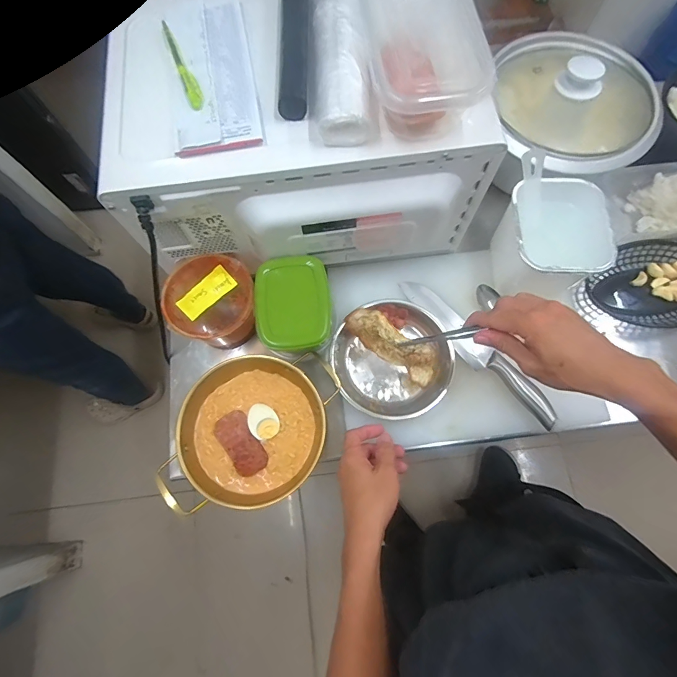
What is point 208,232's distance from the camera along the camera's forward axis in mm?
474

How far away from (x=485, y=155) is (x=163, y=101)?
341mm

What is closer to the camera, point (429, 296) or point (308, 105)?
point (308, 105)

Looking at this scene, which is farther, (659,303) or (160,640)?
(160,640)

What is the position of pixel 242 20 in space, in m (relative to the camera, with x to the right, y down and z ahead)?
(-0.109, -0.360, 0.447)

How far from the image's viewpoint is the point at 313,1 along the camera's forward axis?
1.358 ft

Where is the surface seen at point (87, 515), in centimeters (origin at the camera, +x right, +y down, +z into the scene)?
(-74.2, 52.4, 116.6)

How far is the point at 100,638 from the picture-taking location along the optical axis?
1090 millimetres

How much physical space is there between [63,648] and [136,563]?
250mm

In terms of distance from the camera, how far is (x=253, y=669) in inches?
41.55

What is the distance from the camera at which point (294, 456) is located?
0.509 metres

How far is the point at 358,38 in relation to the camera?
0.382 metres

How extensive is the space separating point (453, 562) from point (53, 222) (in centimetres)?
142.6

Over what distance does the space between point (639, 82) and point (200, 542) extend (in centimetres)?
142.5

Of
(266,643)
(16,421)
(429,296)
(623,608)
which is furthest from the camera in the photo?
(16,421)

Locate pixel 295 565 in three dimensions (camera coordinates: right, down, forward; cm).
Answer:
(-12.5, 65.8, 114.0)

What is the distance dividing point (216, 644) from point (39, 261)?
1.115 metres

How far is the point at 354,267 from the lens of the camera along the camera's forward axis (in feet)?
1.946

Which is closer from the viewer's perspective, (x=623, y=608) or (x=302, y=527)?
(x=623, y=608)

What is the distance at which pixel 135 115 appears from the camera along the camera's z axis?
1.353 feet

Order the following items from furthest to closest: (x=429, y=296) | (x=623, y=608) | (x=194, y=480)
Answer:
(x=429, y=296) > (x=194, y=480) > (x=623, y=608)

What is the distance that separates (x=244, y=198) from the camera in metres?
0.419

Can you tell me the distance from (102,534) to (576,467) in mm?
1438
